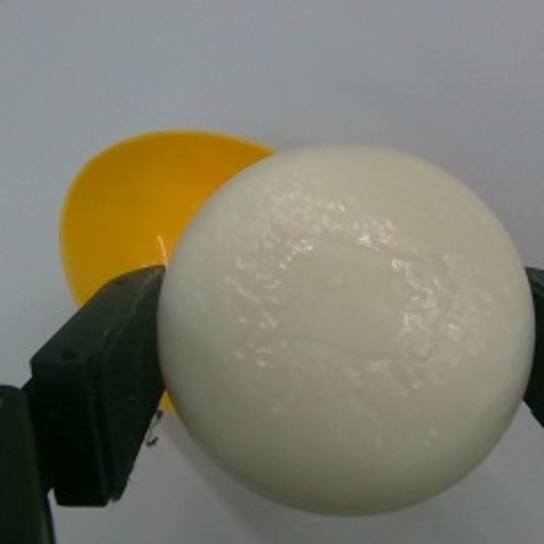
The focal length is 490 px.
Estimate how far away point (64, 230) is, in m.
0.145
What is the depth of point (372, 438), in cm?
7.3
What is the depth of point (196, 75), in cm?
23.0
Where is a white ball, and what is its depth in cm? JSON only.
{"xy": [347, 302], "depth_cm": 7.7}
